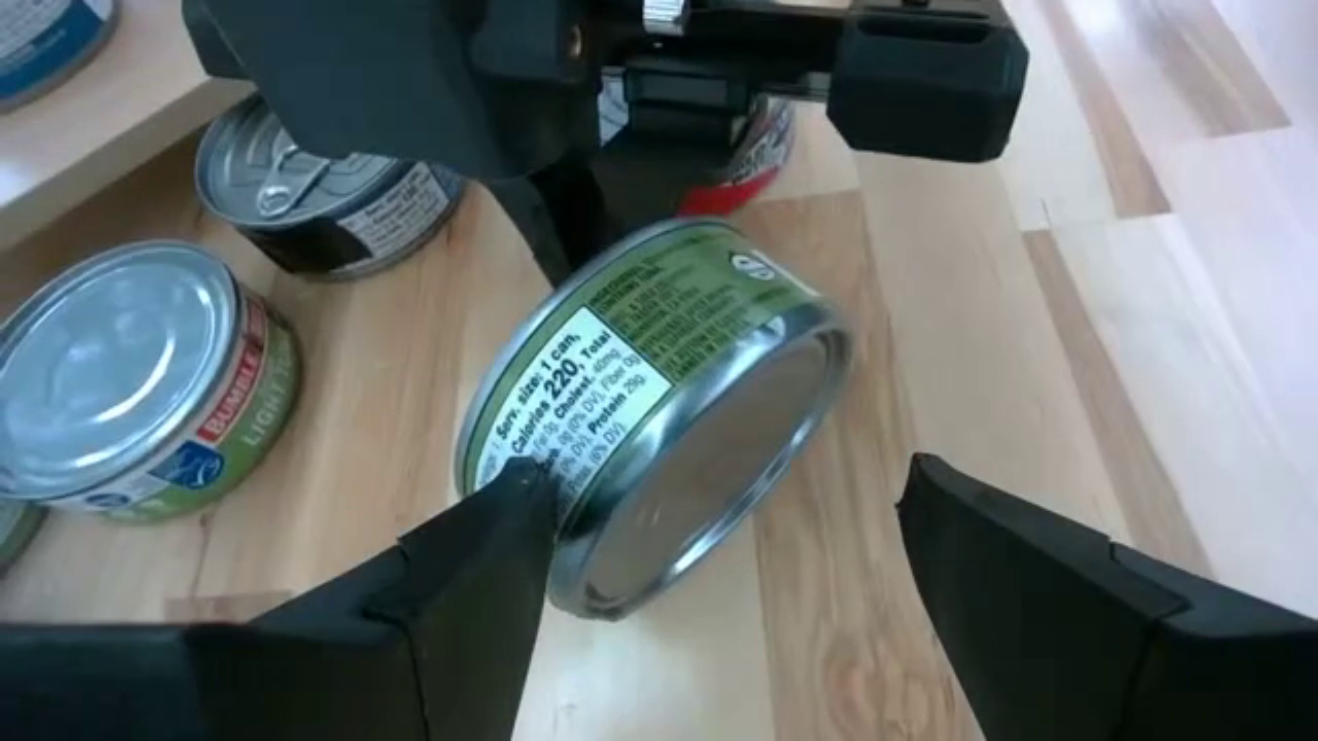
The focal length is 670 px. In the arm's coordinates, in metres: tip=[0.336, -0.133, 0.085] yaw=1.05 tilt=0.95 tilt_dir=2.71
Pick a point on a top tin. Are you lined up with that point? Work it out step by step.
Top tin: at (116, 340)
Going straight down, the gripper lands at: (742, 607)
Gap right in the picture ≈ -0.182 m
Gap up in the picture ≈ 0.076 m
Picture right, in the arm's axes = (cos(yaw), sin(yaw)) = (cos(1.05), sin(1.05)) = (0.498, 0.867)
Picture up, in the arm's axes = (-sin(yaw), cos(yaw)) = (-0.867, 0.498)
Move = gap right × picture right + gap up × picture up = -0.182 × (0.498, 0.867) + 0.076 × (-0.867, 0.498) = (-0.157, -0.120) m
Goal = tip + move = (0.336, -0.133) + (-0.157, -0.120) = (0.179, -0.253) m
Distance to move = √((-0.157)² + (-0.120)²) = 0.198 m
Lined up (within 0.02 m)? 0.198 ≥ 0.02, so no
